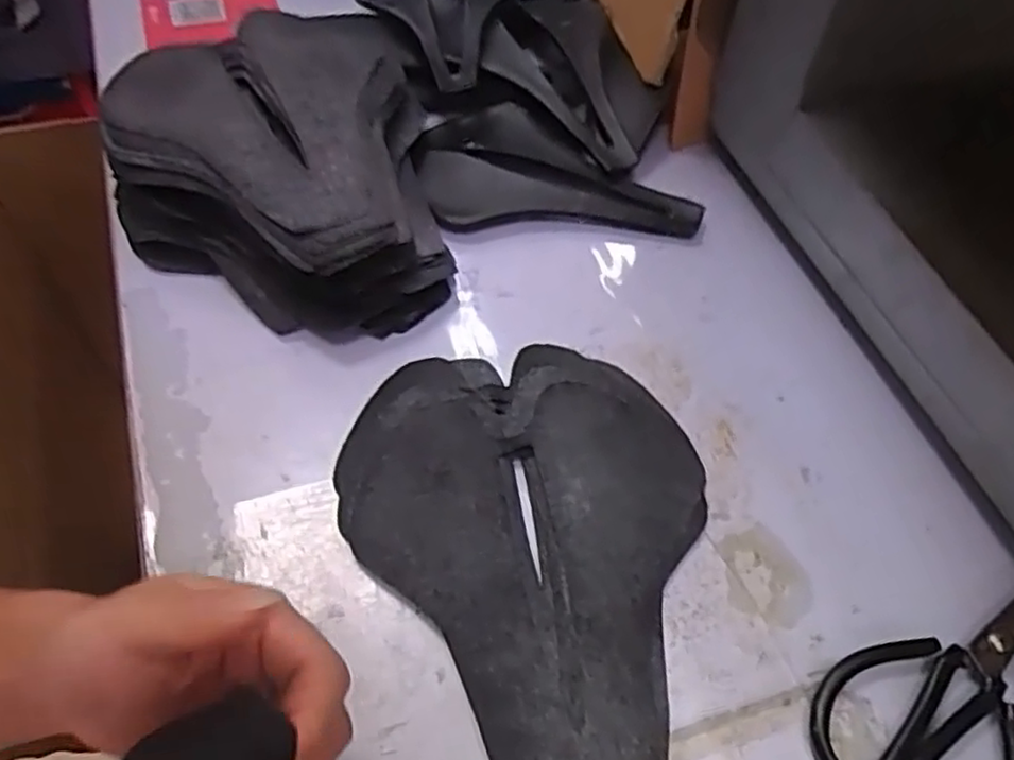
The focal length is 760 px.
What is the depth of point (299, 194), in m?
0.50
